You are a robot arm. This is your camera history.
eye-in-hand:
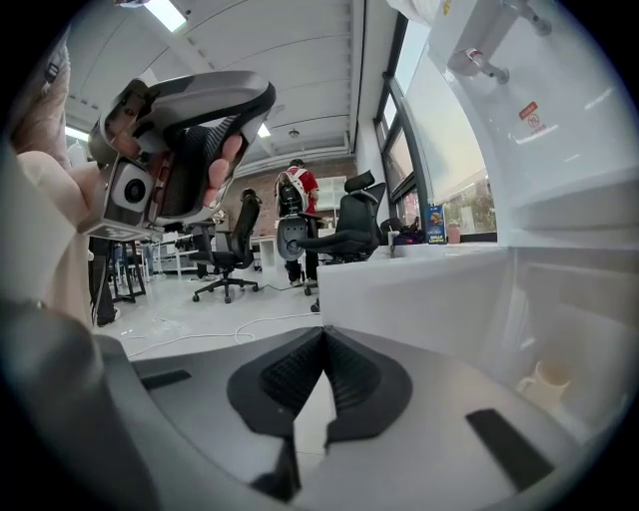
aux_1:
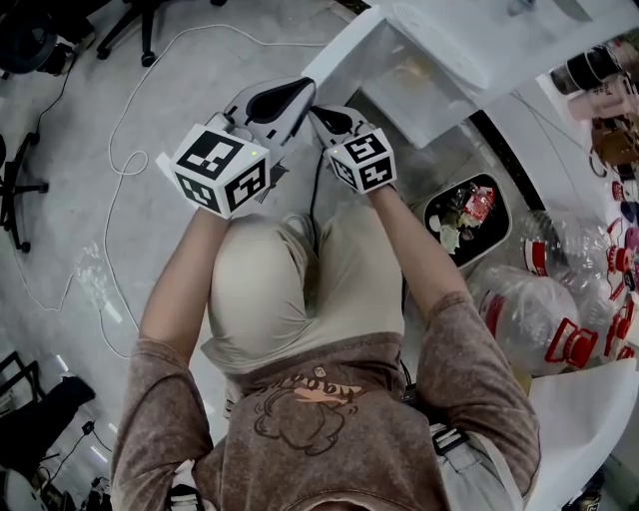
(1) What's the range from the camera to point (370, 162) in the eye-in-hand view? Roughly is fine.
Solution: Around 7 feet.
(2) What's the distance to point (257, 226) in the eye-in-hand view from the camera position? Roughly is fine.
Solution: 12 feet, roughly.
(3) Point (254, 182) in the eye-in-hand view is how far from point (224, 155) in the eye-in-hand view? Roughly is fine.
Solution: I'd say 14 feet.
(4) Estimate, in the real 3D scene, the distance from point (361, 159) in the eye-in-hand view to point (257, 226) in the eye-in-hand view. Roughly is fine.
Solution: About 9 feet, straight-line.
